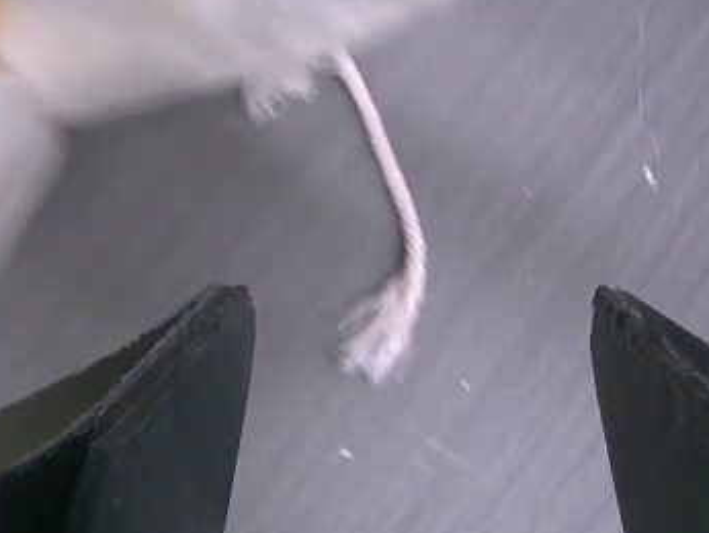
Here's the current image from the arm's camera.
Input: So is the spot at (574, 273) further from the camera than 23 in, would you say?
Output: no
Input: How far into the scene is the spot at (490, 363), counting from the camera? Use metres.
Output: 0.300 m
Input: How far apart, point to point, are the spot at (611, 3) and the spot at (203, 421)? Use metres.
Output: 0.257 m
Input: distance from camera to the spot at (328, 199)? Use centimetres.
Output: 28.7 cm
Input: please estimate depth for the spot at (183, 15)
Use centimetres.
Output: 15.7 cm
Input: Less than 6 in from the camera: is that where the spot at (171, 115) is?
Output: no
